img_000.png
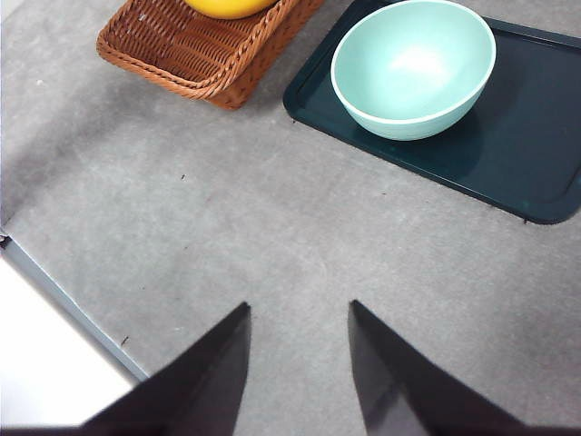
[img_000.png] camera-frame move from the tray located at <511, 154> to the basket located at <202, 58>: 270 mm to the left, 130 mm up and 144 mm forward
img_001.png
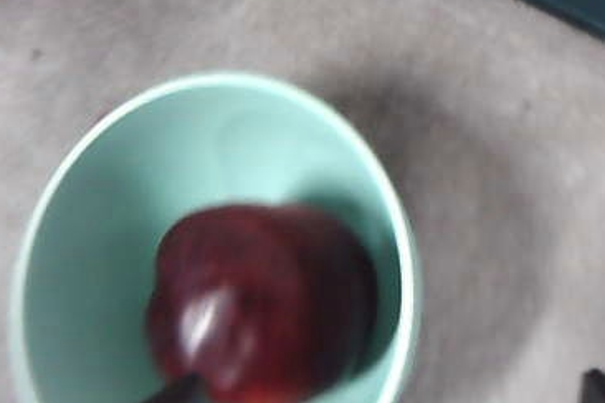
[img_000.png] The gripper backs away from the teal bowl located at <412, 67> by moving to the left.
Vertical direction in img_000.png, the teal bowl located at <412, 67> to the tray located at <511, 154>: down.
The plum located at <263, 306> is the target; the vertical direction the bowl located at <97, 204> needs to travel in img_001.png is down.
